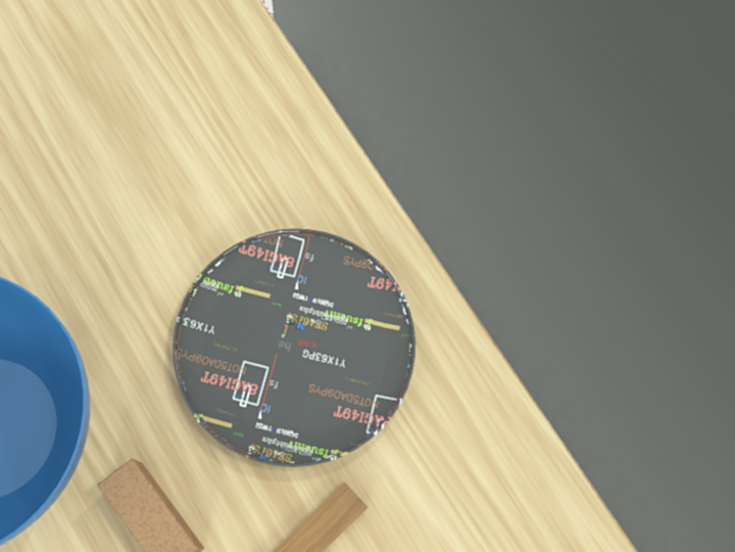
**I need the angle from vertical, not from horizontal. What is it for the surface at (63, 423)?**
40 deg

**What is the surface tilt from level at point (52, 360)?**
54 deg

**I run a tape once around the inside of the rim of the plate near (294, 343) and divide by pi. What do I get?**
16.0 cm

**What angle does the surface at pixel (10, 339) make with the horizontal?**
53 deg

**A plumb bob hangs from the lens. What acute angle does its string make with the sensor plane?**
74 deg

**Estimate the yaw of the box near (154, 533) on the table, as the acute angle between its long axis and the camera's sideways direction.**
51 deg

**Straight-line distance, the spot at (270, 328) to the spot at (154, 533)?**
15.4 cm

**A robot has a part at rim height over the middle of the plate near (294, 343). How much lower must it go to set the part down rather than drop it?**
1.1 cm

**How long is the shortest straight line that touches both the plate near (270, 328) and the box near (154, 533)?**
4.5 cm

